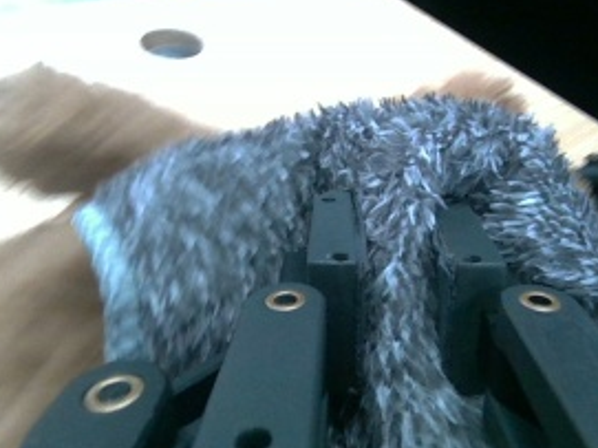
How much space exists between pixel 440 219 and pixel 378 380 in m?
0.034

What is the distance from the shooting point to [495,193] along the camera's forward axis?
100 millimetres

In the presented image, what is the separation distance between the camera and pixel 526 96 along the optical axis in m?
0.408

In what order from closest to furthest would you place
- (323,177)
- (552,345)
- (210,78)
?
(552,345) < (323,177) < (210,78)

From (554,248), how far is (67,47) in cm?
38.6

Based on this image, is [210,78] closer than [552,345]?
No

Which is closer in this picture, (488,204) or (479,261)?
(479,261)

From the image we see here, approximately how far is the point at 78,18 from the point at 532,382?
0.443 meters

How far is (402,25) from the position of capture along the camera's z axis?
1.539 feet

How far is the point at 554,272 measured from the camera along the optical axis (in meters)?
0.086

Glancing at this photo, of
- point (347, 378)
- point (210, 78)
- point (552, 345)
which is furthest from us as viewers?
point (210, 78)

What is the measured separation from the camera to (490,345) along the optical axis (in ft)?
0.247

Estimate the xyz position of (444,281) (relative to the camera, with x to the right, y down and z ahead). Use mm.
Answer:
(26, 10, 82)

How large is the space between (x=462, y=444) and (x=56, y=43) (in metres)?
0.407

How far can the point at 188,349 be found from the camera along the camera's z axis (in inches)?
3.73

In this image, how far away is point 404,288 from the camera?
0.084m

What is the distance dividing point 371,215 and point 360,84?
31.4 centimetres

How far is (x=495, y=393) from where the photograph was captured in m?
0.071

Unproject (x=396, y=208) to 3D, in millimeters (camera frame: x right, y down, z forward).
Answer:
(19, -3, 93)

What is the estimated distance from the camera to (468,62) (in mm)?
431

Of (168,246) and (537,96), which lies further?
(537,96)

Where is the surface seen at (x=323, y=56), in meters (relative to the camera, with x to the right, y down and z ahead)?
(0.022, -0.142, 0.410)

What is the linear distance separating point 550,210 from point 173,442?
0.267 ft
